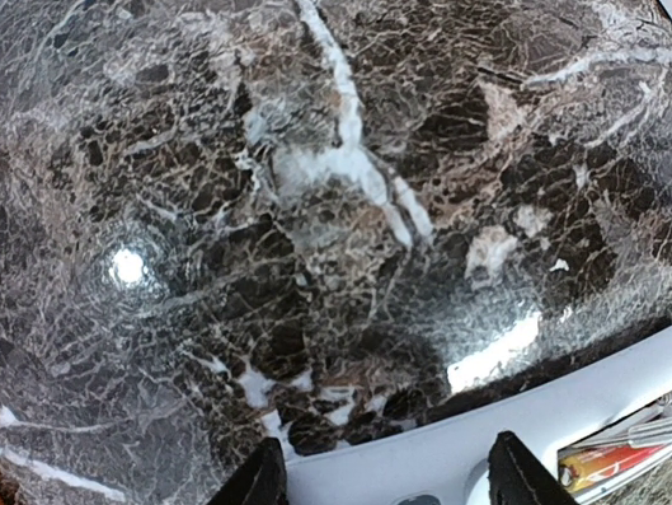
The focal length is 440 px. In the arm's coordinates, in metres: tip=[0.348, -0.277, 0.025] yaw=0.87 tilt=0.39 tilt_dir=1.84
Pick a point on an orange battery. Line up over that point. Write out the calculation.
Orange battery: at (583, 468)
Spot straight below the gripper: (389, 457)
Offset right in the image ≈ 0.049 m
Offset up in the image ≈ -0.011 m
Image right, in the arm's axes = (cos(yaw), sin(yaw)) = (cos(0.87), sin(0.87)) = (0.645, 0.764)
Image up, in the arm's axes = (-sin(yaw), cos(yaw)) = (-0.764, 0.645)
Move = offset right × image right + offset up × image up = 0.049 × (0.645, 0.764) + (-0.011) × (-0.764, 0.645) = (0.040, 0.030) m
Target = tip + move = (0.348, -0.277) + (0.040, 0.030) = (0.388, -0.247) m
Length of the move = √(0.040² + 0.030²) = 0.050 m
Lined up before the move (within 0.02 m)? 0.050 ≥ 0.02, so no
